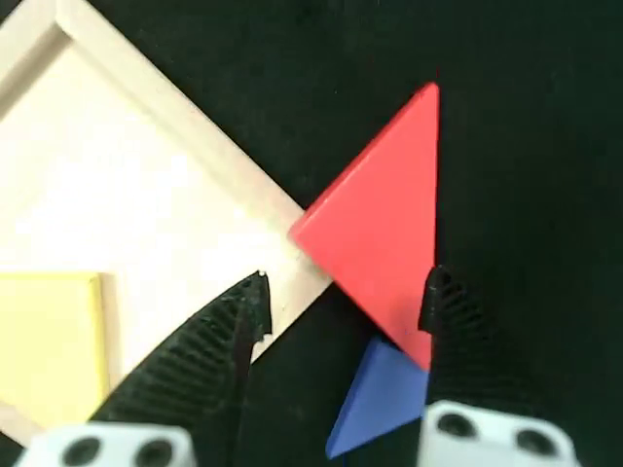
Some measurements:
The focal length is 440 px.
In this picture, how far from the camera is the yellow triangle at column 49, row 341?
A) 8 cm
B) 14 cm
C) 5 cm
B
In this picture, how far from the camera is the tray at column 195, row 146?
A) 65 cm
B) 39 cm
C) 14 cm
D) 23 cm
C
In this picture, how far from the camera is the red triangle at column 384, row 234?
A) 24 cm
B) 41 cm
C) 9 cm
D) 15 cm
D
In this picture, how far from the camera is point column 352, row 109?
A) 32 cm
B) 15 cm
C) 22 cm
B
